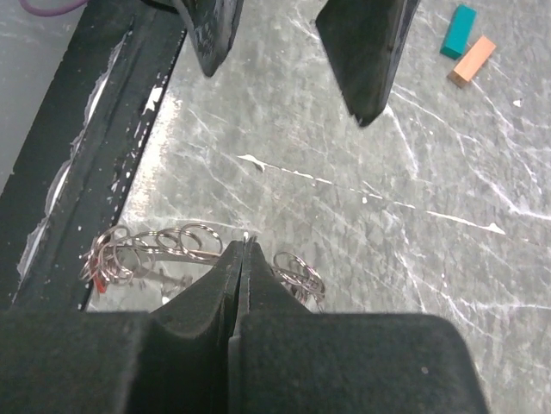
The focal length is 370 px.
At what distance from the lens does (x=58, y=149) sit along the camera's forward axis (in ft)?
1.265

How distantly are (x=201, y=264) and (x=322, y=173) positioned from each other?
17.0cm

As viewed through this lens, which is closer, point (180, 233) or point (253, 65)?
point (180, 233)

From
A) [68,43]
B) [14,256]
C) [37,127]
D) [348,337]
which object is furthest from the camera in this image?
[68,43]

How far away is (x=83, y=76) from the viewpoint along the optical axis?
0.408 m

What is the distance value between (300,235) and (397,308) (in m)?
0.132

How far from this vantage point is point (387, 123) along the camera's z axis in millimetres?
463

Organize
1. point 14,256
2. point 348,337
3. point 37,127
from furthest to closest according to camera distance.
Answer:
point 37,127 > point 14,256 > point 348,337

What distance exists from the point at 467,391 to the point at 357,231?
0.403m

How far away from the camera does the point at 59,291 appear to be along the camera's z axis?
359mm

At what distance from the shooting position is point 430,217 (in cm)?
44.4

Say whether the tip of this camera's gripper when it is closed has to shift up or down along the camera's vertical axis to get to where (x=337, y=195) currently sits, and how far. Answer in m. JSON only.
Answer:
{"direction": "up", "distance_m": 0.031}

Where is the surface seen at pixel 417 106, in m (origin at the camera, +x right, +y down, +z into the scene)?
(0.177, -0.126, 0.475)

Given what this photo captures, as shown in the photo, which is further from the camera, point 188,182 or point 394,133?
point 394,133

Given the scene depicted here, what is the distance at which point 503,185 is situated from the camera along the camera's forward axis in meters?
0.470

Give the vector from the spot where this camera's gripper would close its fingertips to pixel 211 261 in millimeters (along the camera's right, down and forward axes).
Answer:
(-55, 40, 243)

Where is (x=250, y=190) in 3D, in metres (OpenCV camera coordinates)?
(-0.029, -0.019, 0.416)

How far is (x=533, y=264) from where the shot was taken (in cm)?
45.2

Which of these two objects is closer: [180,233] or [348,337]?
[348,337]

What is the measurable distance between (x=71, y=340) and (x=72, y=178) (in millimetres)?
405

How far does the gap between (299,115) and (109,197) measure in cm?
23.4

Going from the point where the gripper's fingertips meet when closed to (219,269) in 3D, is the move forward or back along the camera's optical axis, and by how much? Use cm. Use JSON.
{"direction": "back", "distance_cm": 3.7}

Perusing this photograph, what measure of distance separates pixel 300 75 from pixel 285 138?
0.283 feet

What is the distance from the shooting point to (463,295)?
1.408 ft

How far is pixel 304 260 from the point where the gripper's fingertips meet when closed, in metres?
0.266

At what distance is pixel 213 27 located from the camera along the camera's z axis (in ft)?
0.363

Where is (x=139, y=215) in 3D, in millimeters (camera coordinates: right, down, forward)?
(-144, 9, 390)
